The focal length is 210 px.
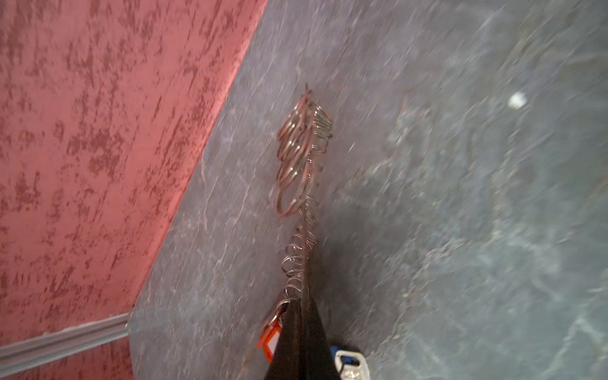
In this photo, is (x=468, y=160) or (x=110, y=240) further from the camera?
(x=110, y=240)

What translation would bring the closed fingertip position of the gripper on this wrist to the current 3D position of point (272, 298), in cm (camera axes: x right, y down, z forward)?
(-2.8, 5.3, 12.1)

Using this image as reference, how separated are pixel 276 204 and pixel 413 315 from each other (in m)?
0.141

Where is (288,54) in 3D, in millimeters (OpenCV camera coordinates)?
(-14, -138, 235)

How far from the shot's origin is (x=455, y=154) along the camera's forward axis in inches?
5.20

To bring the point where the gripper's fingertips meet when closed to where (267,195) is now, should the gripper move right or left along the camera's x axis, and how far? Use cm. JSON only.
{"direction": "left", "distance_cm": 3.7}

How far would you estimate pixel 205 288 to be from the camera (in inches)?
11.60

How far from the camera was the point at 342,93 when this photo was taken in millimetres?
187

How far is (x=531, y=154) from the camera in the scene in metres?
0.112

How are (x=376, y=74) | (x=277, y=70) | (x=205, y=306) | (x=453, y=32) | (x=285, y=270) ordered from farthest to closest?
1. (x=205, y=306)
2. (x=277, y=70)
3. (x=285, y=270)
4. (x=376, y=74)
5. (x=453, y=32)

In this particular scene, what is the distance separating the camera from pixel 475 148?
0.126 m

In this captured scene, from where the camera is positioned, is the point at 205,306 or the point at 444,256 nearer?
the point at 444,256

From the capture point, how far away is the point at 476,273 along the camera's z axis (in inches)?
4.75

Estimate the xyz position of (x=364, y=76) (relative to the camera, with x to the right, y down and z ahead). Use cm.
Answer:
(5.2, -8.6, 17.6)

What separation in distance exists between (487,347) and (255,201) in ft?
0.694

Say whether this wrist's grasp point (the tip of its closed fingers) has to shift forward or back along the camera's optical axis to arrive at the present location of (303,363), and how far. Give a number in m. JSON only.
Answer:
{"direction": "back", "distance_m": 0.029}

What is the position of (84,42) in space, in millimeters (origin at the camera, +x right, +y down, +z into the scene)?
(-223, -140, 220)

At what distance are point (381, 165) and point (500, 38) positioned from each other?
0.306 feet

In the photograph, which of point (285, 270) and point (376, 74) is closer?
point (376, 74)

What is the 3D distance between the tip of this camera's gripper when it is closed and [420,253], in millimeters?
91

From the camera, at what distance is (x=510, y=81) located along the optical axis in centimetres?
11.9

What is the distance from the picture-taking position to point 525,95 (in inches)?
4.53

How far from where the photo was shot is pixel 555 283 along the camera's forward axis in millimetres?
102

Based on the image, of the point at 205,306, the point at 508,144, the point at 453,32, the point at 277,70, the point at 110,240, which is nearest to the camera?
the point at 508,144

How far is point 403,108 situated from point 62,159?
39.1 cm

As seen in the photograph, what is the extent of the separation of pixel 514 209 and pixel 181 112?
1.219 ft

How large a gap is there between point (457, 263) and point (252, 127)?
23.2 cm
